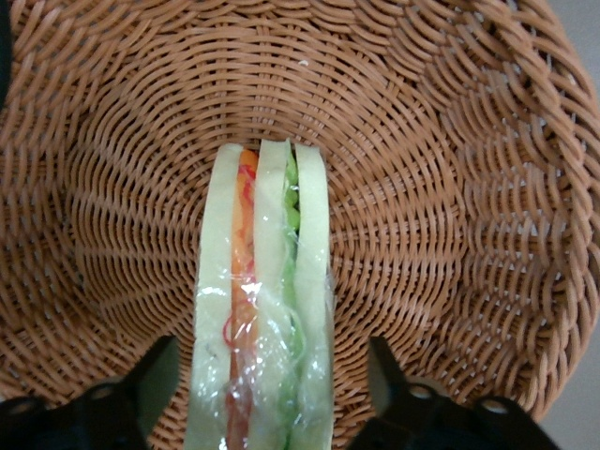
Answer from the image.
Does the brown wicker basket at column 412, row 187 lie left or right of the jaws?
Confirmed: right.
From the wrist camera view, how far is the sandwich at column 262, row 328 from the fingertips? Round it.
Around 5 cm to the sandwich at column 262, row 328.
